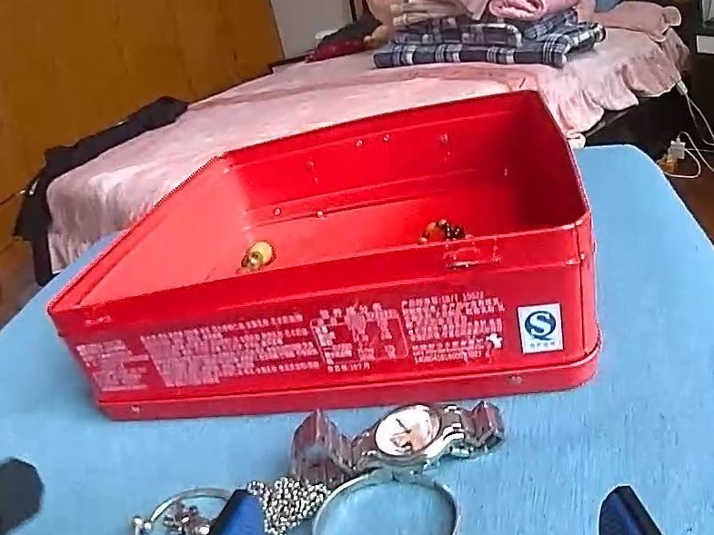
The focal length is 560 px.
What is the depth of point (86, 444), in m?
0.243
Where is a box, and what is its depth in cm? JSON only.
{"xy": [363, 313], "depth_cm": 20.0}
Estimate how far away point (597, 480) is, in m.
0.176
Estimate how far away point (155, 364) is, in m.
0.226
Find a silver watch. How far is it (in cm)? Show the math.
Position in the image: (413, 436)
Edge pixels: (291, 451), (504, 436)
Size in pixels = √((504 - 291)² + (451 - 436)²) = 214 px
Physical size ≈ 7.4 cm
Distance from the camera = focal length × physical size / size in pixels = 560 × 7.4 / 214 = 19.4 cm
